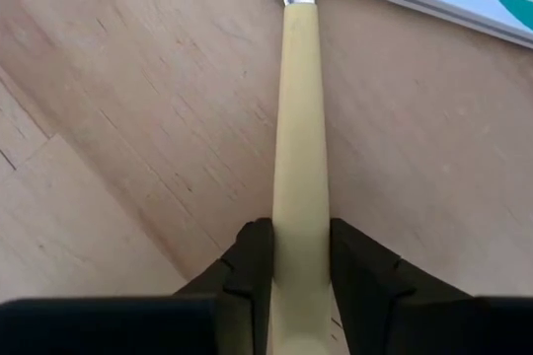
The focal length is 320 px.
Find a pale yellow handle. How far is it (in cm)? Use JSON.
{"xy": [301, 295], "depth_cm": 9.3}
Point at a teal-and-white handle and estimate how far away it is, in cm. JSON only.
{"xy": [522, 21], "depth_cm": 9.2}
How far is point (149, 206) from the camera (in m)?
0.11
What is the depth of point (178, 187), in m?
0.11
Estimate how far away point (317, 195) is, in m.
0.10
